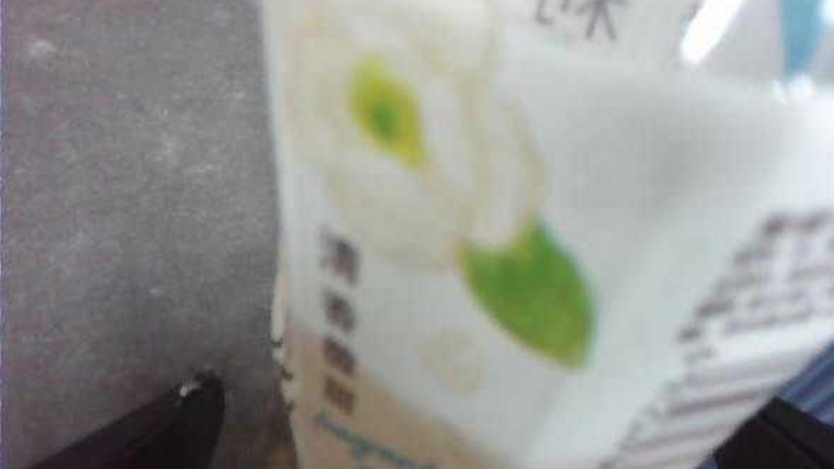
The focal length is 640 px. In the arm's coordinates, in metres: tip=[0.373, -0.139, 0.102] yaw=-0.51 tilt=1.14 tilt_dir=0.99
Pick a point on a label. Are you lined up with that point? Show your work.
Label: pixel (567, 247)
Where the gripper would land if lowered vertically: (469, 386)
Error right in the image ≈ 0.005 m
Error up in the image ≈ -0.010 m (as if seen from straight overhead; perspective puts the point's pixel above the landing spot)
Image right, in the arm's axes = (cos(yaw), sin(yaw)) = (cos(-0.51), sin(-0.51)) = (0.873, -0.488)
Image up, in the arm's axes = (-sin(yaw), cos(yaw)) = (0.488, 0.873)
Move = error right · image right + error up · image up = 0.005 · (0.873, -0.488) + (-0.010) · (0.488, 0.873) = (-0.001, -0.011) m
Target = tip + move = (0.373, -0.139) + (-0.001, -0.011) = (0.372, -0.150) m
Distance to move = √((-0.001)² + (-0.011)²) = 0.011 m
Lined up (within 0.02 m)? 0.011 < 0.02, so yes
